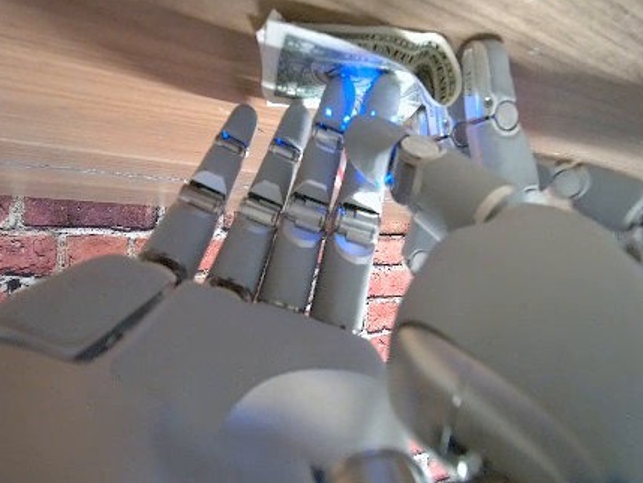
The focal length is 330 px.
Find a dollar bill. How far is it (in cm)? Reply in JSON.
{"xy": [309, 50], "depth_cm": 11.1}
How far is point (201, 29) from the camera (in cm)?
11.2
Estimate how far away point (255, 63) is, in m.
0.130
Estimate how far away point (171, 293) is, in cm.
7.3
